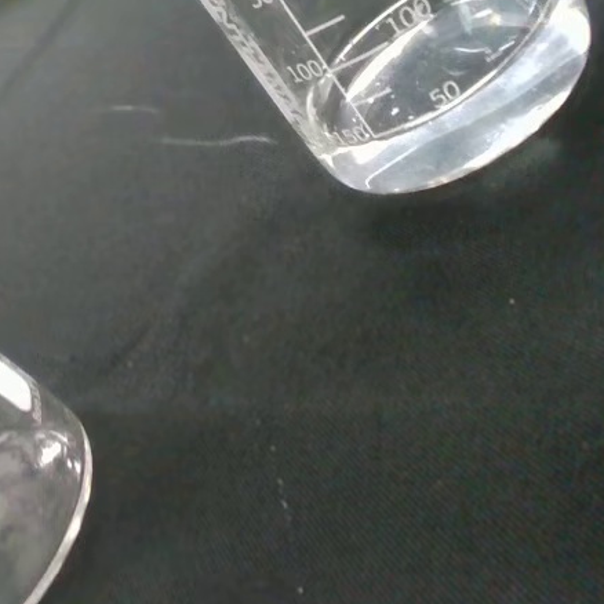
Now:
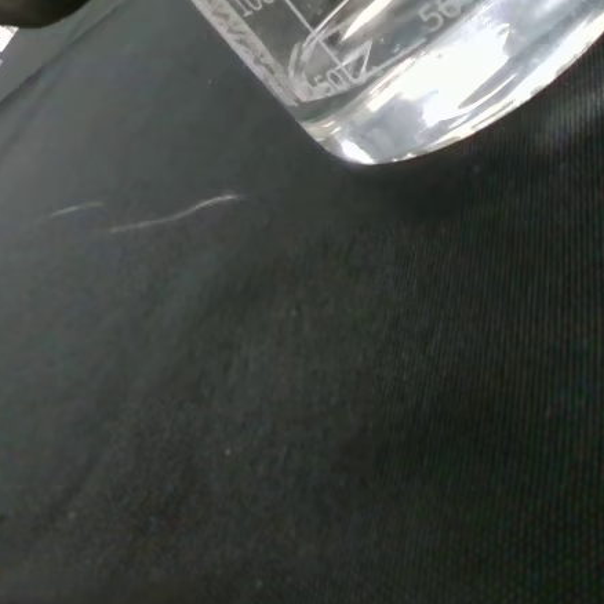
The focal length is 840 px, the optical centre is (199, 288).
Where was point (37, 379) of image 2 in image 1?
[99, 257]
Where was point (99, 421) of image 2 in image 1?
[151, 299]
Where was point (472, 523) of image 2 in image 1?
[386, 403]
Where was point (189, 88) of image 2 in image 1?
hidden
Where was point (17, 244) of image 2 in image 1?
[76, 129]
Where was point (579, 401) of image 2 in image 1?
[459, 344]
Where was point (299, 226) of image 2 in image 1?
[315, 181]
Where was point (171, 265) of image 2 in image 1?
[213, 186]
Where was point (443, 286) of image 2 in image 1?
[401, 252]
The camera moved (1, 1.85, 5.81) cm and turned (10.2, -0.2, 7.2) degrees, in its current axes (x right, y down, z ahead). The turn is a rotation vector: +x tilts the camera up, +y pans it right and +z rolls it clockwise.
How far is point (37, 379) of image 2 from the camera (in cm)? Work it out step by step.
In image 1: (99, 257)
Lens distortion: small
With the camera's turn undone = (99, 257) rotated by (-10.2, 0.2, -7.2) degrees = (107, 420)
Parallax in x = 107 - 37 = 70 px
Pixels from centre = 107 - 199 = -92 px
Depth = (focal length * move right - pixels from centre * move ahead) / parallax = (840 * 1 - (-92) * 5.81) / 70 = (840 - (-534.52)) / 70 = 1374.52 / 70 = 19.6 cm
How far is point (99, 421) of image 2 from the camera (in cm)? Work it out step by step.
In image 1: (151, 299)
Lens distortion: small
With the camera's turn undone = (151, 299) rotated by (-10.2, 0.2, -7.2) degrees = (164, 456)
Parallax in x = 164 - 99 = 65 px
Pixels from centre = 164 - 199 = -35 px
Depth = (focal length * move right - pixels from centre * move ahead) / parallax = (840 * 1 - (-35) * 5.81) / 65 = (840 - (-203.35)) / 65 = 1043.35 / 65 = 16.1 cm
